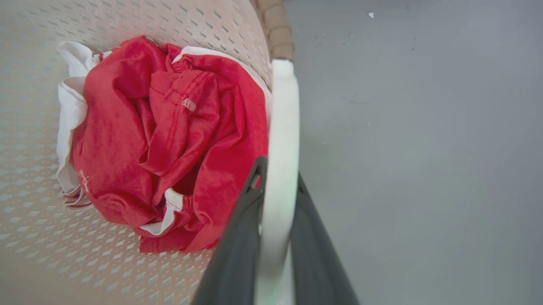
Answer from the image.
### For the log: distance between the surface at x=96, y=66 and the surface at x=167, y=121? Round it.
0.09 m.

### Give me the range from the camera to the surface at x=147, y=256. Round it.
0.20 m.

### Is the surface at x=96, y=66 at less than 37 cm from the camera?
Yes.

